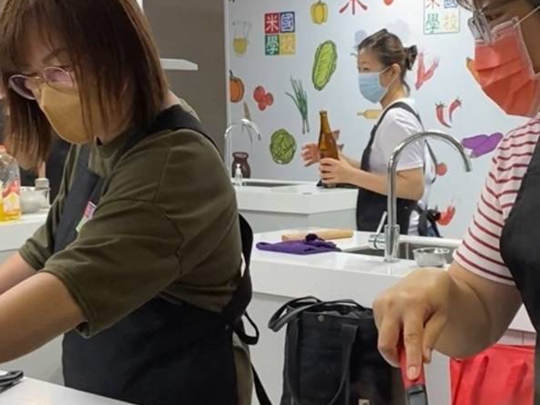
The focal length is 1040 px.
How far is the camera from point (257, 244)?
3797mm

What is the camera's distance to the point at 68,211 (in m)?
2.03

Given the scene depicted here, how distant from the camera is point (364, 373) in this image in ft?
9.88

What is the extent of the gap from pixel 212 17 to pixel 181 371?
7831mm

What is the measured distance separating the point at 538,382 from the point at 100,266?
2.28 ft

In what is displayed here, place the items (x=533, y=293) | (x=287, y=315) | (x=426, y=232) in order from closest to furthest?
(x=533, y=293) < (x=287, y=315) < (x=426, y=232)

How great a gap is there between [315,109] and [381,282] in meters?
4.44

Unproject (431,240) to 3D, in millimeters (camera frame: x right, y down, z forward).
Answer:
(603, 141, 3901)

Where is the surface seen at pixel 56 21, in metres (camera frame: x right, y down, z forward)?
(-0.35, -0.30, 1.73)

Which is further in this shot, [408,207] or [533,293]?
[408,207]

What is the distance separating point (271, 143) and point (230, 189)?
604 centimetres

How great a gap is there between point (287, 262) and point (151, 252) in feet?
6.10

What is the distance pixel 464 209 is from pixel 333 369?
12.5 ft

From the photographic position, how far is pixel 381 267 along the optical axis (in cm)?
331

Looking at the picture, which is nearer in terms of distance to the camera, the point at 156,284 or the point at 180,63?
the point at 156,284

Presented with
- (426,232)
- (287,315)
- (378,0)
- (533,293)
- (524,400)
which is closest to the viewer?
(533,293)

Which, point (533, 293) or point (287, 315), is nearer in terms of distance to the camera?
point (533, 293)

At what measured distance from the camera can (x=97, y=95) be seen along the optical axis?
177 cm

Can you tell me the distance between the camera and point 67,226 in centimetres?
201

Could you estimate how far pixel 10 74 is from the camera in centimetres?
184

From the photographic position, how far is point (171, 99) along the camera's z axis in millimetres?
1857

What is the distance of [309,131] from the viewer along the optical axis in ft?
24.8

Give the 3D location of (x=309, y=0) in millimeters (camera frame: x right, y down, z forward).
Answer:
(277, -1436, 7507)
